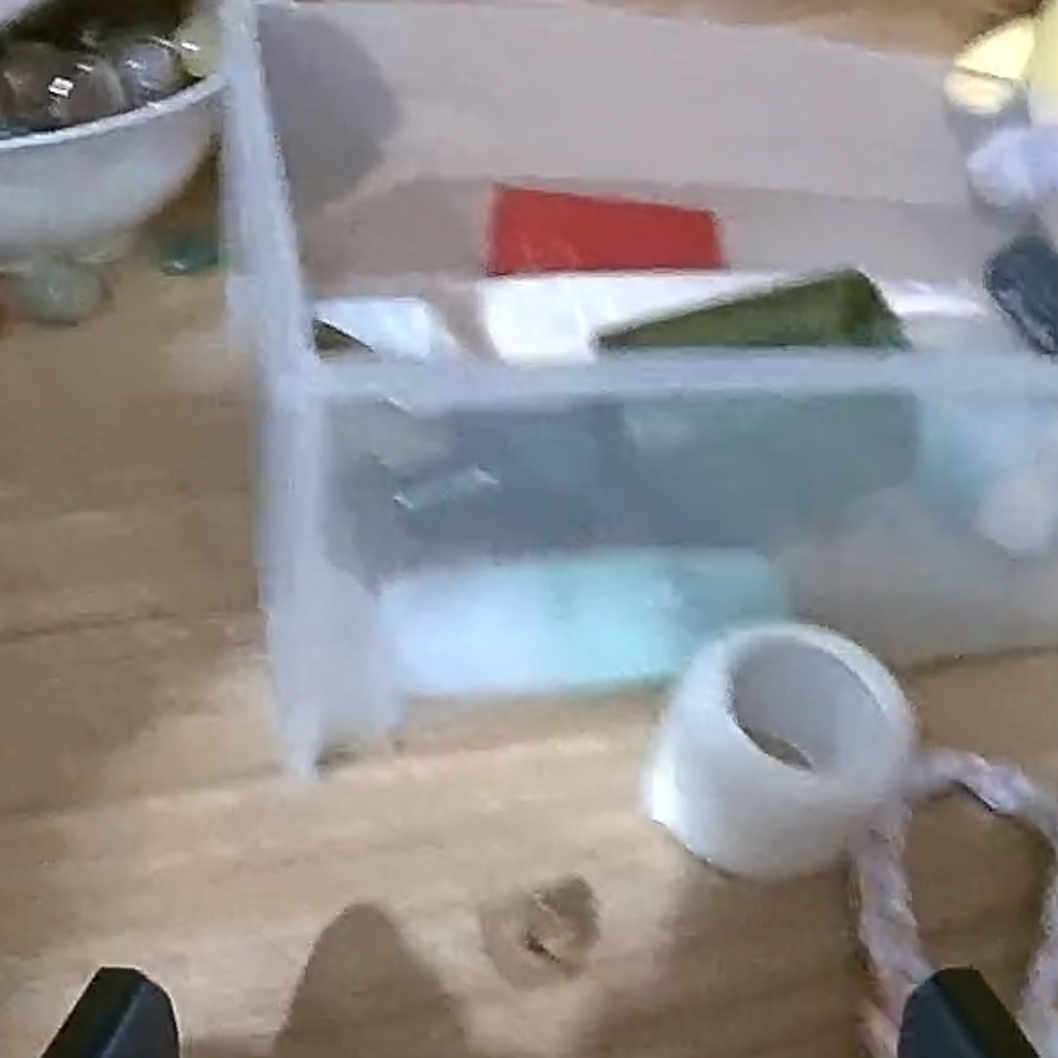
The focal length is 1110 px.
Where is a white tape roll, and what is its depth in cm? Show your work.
Location: (763, 688)
Edges: (720, 869), (836, 638)
Size in pixels = √((836 − 720)² + (869 − 638)²) = 258 px
True size ≈ 4.2 cm
Distance = focal length × true size / size in pixels = 1110 × 4.2 / 258 = 18.1 cm
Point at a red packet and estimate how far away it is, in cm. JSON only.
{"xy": [542, 233], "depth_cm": 24.4}
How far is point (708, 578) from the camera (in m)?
0.17
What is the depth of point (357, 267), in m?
0.28
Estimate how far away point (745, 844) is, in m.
0.17
